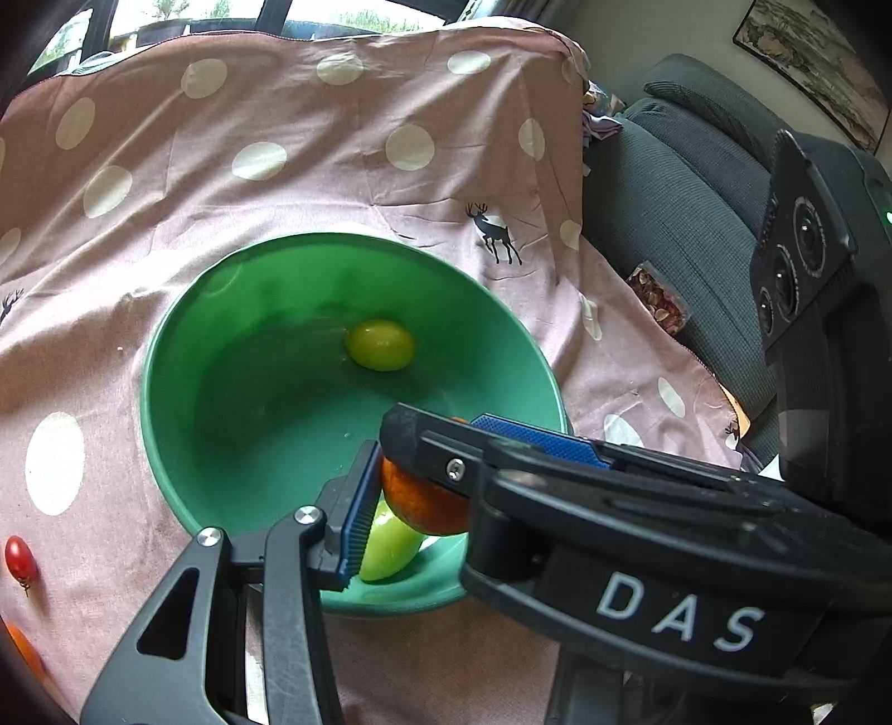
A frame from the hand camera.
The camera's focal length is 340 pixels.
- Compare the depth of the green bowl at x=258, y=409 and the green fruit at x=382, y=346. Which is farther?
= green fruit
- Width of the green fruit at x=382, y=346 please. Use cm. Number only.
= 4.6
